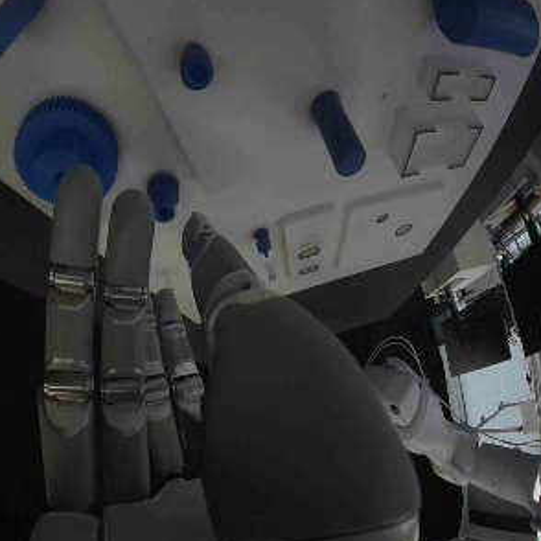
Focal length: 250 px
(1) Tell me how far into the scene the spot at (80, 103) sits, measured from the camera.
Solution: 0.093 meters
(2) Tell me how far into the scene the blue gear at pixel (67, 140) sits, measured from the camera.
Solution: 0.092 meters
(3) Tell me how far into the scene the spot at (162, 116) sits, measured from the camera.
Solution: 0.120 meters
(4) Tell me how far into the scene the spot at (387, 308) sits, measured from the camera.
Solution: 0.609 meters
